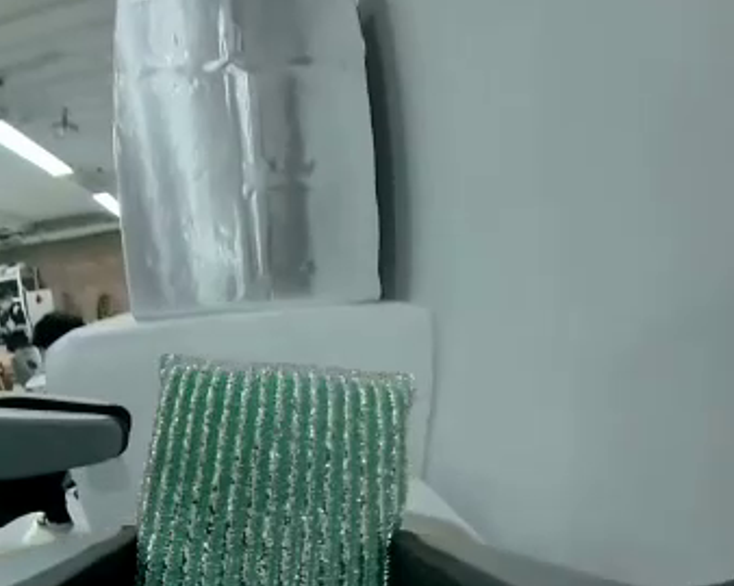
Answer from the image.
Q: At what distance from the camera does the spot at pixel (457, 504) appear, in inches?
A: It's 14.5 in away.
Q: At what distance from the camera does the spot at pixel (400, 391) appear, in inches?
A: It's 3.9 in away.
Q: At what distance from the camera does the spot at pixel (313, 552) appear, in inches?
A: It's 2.4 in away.
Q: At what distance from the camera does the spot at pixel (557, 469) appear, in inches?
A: It's 10.7 in away.
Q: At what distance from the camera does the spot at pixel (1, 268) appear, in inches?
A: It's 99.5 in away.
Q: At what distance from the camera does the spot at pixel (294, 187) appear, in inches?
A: It's 17.0 in away.
